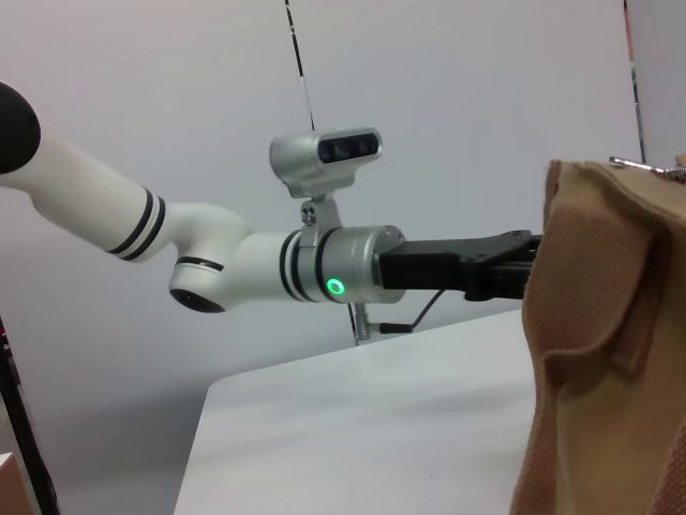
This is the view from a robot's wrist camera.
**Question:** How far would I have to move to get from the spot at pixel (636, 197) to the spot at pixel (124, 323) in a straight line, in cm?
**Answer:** They're about 66.6 centimetres apart.

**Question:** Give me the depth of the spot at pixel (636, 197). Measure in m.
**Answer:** 0.265 metres.

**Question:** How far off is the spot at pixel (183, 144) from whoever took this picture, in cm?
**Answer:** 78.4 centimetres or so.

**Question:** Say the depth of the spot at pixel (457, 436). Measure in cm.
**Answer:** It's about 54.2 centimetres away.

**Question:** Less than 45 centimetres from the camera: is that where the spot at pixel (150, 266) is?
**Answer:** No.

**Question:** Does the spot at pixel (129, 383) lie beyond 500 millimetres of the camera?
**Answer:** Yes.

